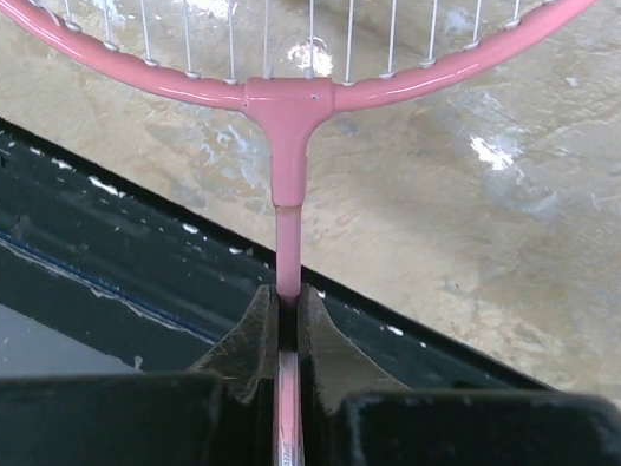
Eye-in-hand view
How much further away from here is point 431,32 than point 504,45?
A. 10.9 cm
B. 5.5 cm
B. 5.5 cm
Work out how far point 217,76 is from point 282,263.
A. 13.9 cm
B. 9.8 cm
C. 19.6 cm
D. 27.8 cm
B. 9.8 cm
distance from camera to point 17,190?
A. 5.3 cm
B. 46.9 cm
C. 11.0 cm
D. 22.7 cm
D. 22.7 cm
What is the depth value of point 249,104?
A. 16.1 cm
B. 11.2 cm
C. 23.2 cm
B. 11.2 cm
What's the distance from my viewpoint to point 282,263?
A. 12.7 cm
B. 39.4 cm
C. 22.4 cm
A. 12.7 cm
